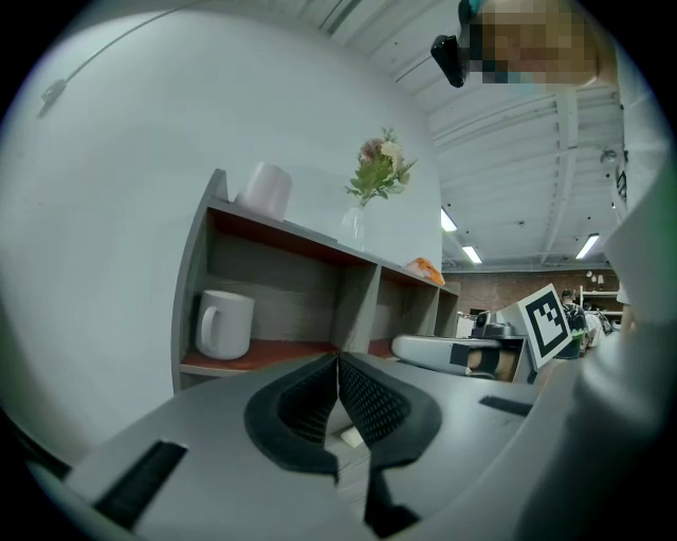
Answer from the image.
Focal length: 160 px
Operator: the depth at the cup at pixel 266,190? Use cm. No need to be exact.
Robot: 22 cm
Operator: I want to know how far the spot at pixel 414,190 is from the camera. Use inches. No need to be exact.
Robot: 27 in
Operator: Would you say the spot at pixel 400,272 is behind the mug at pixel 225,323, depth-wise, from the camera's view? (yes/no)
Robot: Yes
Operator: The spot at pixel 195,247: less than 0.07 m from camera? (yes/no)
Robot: No
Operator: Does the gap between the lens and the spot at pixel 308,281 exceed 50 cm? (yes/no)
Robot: No
